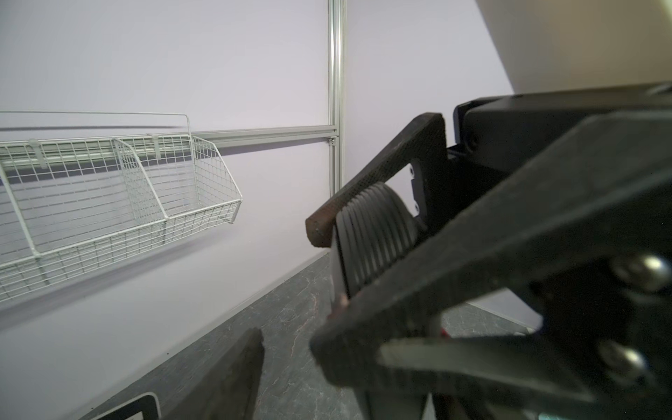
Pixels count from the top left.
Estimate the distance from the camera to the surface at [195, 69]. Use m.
Looking through the camera, the surface at [195, 69] is about 0.441m away.
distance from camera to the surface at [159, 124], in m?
From the look of it, the surface at [159, 124] is 0.400m from the camera.
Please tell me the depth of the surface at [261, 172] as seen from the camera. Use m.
The surface at [261, 172] lies at roughly 0.607m from the camera.
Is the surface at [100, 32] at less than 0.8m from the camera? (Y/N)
Y
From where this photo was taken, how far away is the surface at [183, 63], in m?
The surface at [183, 63] sits 0.425m from the camera.
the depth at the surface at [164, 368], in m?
In this image, the depth of the surface at [164, 368] is roughly 0.447m.
